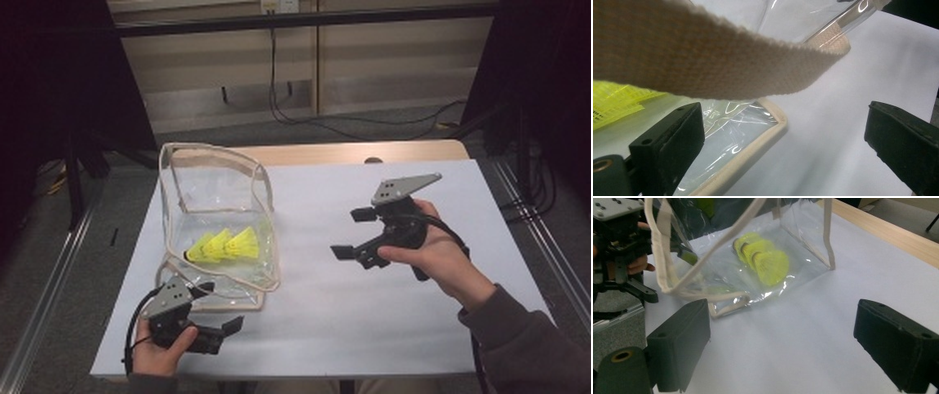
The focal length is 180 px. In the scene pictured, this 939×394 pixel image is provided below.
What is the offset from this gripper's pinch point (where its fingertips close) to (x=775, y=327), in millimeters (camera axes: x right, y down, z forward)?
(6, 44, 164)

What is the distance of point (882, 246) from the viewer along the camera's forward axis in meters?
0.365

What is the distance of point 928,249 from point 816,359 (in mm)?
360

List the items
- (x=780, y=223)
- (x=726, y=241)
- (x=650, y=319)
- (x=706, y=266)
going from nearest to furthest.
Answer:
(x=726, y=241), (x=650, y=319), (x=706, y=266), (x=780, y=223)

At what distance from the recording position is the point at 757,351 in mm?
257

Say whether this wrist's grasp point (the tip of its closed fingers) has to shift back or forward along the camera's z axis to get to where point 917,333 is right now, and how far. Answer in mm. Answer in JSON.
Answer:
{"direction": "back", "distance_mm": 47}

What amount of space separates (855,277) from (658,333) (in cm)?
33.2

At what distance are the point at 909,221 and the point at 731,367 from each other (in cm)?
193.0

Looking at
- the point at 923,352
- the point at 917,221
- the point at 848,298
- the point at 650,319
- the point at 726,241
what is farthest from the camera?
the point at 917,221

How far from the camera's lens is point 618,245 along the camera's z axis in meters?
0.250

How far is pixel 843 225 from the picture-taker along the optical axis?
0.433m

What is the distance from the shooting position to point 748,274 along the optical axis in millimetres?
361

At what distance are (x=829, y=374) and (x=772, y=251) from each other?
0.220 meters

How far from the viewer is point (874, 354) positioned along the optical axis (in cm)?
8.4

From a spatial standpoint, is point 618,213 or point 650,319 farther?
point 650,319

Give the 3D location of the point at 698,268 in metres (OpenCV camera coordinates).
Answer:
(-0.066, -0.027, 0.174)

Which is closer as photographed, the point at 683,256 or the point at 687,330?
the point at 687,330

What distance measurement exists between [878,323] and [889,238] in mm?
436

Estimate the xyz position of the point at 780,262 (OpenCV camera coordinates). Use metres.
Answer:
(0.026, -0.059, 0.318)

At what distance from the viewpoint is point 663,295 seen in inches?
13.87

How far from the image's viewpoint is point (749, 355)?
0.254m

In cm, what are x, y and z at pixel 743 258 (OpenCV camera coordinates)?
(-4.6, -7.7, 37.0)

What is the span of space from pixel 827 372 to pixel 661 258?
0.802 ft

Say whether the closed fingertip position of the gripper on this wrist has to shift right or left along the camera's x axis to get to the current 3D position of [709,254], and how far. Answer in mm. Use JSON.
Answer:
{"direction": "left", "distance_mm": 63}

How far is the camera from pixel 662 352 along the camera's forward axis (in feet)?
0.202

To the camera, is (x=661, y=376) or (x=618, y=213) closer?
(x=661, y=376)

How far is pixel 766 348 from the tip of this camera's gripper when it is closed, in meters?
0.161
